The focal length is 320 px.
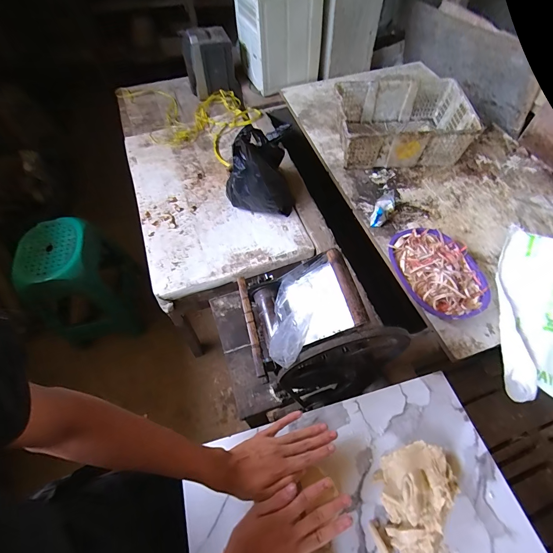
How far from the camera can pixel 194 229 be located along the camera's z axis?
1137 millimetres

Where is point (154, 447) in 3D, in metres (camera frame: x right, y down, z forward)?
(-0.157, 0.218, 0.405)

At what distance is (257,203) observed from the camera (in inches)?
43.69

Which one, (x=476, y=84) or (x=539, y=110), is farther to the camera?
(x=476, y=84)

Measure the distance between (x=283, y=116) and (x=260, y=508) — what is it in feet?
5.260

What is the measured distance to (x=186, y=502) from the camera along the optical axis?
1.605 ft

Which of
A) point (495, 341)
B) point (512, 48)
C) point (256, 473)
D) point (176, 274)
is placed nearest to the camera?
point (256, 473)

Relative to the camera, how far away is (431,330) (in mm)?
891

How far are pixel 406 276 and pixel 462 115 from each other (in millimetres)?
757

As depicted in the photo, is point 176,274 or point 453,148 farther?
point 453,148

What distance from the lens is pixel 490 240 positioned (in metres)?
1.027

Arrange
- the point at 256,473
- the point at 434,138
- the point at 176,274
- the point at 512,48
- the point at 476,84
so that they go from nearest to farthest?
the point at 256,473 → the point at 176,274 → the point at 434,138 → the point at 512,48 → the point at 476,84

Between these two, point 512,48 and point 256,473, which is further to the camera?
point 512,48

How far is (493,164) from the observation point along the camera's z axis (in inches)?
48.40

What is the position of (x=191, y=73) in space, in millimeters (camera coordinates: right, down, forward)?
(-435, -1036, 1613)

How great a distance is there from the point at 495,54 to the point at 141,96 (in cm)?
166.7

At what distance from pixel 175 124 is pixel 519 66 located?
57.15 inches

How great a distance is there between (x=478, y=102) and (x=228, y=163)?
1.163 metres

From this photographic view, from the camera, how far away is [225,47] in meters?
1.549

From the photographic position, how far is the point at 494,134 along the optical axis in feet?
4.355

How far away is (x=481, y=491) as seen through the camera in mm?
493

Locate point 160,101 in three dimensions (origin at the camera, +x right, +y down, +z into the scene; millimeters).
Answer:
(-628, -950, 1719)

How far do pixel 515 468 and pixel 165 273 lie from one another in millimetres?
1136
